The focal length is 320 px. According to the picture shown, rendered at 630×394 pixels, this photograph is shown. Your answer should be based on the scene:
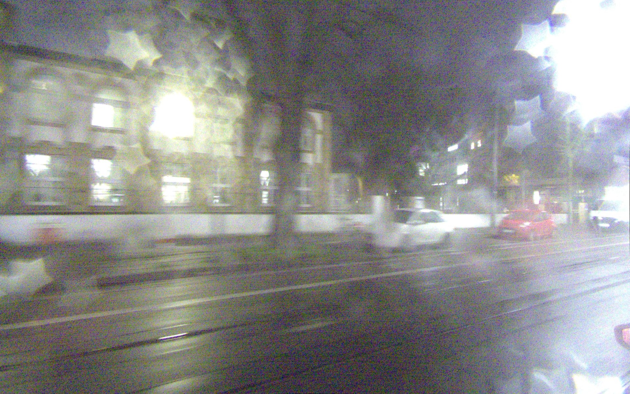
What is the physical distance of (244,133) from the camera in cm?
1938

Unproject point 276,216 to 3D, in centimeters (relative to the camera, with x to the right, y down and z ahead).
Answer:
(-121, 49, 947)

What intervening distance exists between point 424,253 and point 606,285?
16.7 feet

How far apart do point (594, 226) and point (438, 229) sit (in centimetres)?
1693

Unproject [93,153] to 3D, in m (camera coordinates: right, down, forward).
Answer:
(-10.85, -2.12, 15.63)

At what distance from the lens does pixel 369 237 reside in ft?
37.9

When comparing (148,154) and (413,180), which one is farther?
(413,180)

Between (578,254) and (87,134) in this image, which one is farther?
(87,134)

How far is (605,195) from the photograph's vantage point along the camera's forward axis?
886 inches

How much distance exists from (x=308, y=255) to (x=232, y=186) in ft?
36.8

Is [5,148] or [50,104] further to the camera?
[50,104]

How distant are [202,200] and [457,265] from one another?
46.5 feet

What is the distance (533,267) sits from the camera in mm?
7852

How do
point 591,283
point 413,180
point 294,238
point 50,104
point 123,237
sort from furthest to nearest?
point 413,180 → point 50,104 → point 123,237 → point 294,238 → point 591,283

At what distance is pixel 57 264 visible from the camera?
7451 mm

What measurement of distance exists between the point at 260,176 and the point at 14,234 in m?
12.0

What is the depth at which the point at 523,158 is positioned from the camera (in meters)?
58.0

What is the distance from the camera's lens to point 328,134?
22309mm

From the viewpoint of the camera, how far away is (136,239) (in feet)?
36.7

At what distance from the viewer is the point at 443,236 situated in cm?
1238

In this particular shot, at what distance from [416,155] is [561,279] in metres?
20.5

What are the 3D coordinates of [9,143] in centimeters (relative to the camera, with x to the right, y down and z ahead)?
(-1337, -234, 1402)

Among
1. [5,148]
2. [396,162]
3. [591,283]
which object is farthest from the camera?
[396,162]
